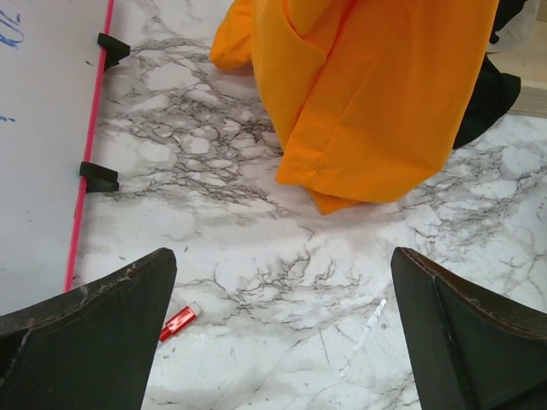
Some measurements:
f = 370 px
Is the surface at (x=311, y=66) or the surface at (x=467, y=237) the nearer one?
Answer: The surface at (x=311, y=66).
Which is further off, the surface at (x=198, y=133) or the surface at (x=174, y=346)?
Answer: The surface at (x=198, y=133).
I need the actual distance from the surface at (x=311, y=66) to the surface at (x=133, y=26), not the on-screen one. A rough figure will do. Spell it out.
Answer: Three hundred thirteen millimetres.
For the surface at (x=133, y=26) and the surface at (x=536, y=19), whose distance to the camera is larger?
Answer: The surface at (x=536, y=19).
Depth estimate for the surface at (x=68, y=324), please. A rough figure will do. Spell it out.
Answer: Eighty-two millimetres.
